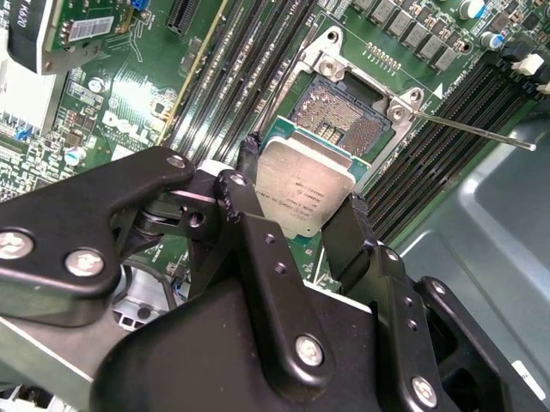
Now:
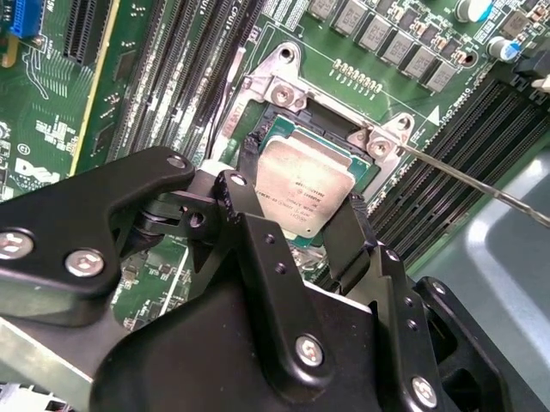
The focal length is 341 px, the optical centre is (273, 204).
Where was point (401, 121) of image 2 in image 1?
[413, 94]
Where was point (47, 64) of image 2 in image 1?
[147, 34]
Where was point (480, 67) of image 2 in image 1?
[474, 54]
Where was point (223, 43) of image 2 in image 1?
[285, 25]
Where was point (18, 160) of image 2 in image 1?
[107, 112]
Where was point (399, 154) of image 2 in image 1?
[411, 120]
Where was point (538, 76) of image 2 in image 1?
[516, 60]
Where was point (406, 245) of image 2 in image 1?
[412, 199]
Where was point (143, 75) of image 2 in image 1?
[220, 46]
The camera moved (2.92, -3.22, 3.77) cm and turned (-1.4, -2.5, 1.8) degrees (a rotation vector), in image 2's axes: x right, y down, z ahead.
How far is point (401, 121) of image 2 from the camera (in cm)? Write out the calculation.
In image 1: (413, 94)
Lens distortion: small
With the camera's turn undone = (413, 94) rotated by (1.4, 2.5, -1.8) degrees = (428, 78)
Parallax in y = 78 - 121 = -43 px
Pixels from centre = 78 - 204 = -126 px
Depth = (focal length * move down - pixels from centre * move ahead) / parallax = (341 * (-3.22) - (-126) * 3.77) / (-43) = (-1098.02 - (-475.02)) / (-43) = -623 / (-43) = 14.5 cm
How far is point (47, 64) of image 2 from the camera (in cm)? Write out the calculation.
In image 1: (147, 34)
Lens distortion: small
With the camera's turn undone = (147, 34) rotated by (1.4, 2.5, -1.8) degrees = (157, 30)
Parallax in x = 157 - 47 = 110 px
Pixels from centre = 157 - 273 = -116 px
Depth = (focal length * move right - pixels from centre * move ahead) / parallax = (341 * 2.92 - (-116) * 3.77) / 110 = (995.72 - (-437.32)) / 110 = 1433.04 / 110 = 13.0 cm
